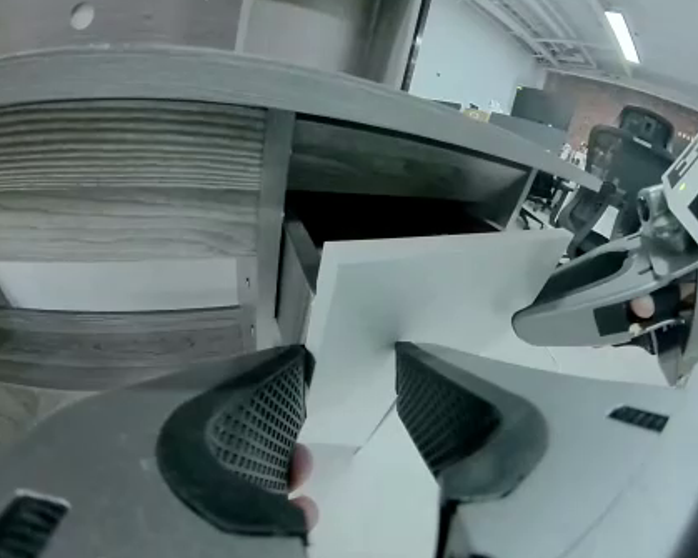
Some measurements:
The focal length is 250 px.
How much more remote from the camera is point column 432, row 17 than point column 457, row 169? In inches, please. 76.7 inches
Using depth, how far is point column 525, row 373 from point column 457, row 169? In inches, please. 5.1 inches
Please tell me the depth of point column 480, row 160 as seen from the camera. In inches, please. 5.7 inches
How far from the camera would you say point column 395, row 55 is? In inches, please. 12.3 inches
